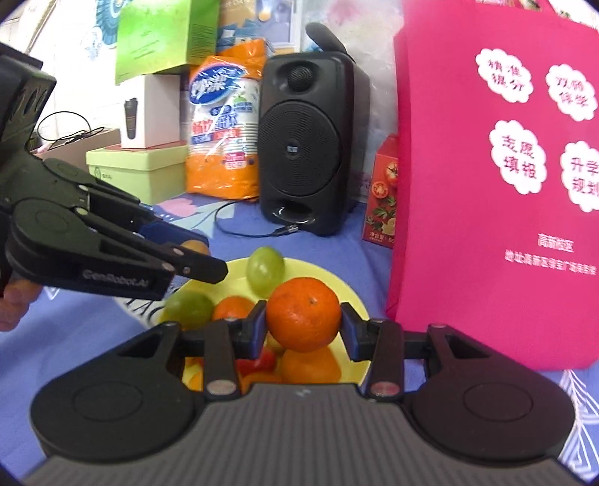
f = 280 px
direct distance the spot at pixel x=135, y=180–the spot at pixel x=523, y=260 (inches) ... 21.5
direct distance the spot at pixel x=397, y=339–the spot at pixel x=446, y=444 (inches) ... 1.8
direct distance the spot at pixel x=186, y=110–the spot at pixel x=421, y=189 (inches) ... 20.4
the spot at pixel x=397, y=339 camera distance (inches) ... 3.2
